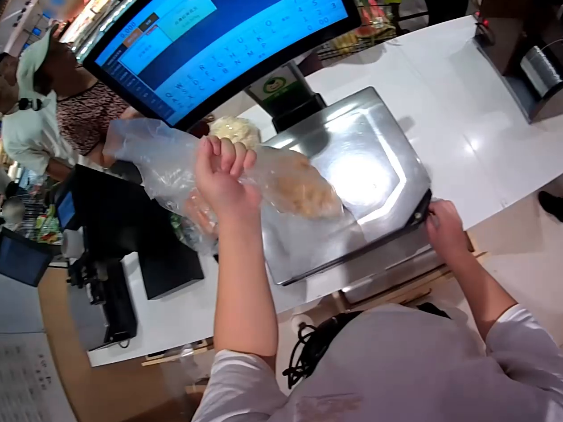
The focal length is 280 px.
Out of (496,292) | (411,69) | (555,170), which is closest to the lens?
(496,292)

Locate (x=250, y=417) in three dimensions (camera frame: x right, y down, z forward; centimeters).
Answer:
(-4.4, 21.5, 23.0)

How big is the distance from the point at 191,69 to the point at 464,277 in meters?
0.58

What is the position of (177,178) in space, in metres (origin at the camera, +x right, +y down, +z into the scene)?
(-0.136, -0.041, 0.338)

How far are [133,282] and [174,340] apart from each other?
0.27 metres

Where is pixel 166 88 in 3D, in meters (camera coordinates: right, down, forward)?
(-0.196, -0.196, 0.390)

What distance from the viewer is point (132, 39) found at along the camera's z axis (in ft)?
0.97

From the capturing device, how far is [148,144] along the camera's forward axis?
0.31 meters

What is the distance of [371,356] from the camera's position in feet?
1.07

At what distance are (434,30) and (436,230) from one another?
0.66 m

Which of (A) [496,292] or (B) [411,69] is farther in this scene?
(B) [411,69]

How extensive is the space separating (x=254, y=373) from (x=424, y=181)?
0.43 metres

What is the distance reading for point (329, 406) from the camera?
0.740 ft

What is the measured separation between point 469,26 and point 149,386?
1.91 metres

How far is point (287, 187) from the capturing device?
17.21 inches

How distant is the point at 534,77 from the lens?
397 mm

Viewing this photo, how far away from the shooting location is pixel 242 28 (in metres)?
0.34

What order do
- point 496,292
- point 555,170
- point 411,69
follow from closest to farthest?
1. point 496,292
2. point 555,170
3. point 411,69

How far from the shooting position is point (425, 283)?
0.62 m

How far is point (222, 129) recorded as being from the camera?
0.71 metres

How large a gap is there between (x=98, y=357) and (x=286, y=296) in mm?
1141

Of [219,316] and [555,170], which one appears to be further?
[555,170]
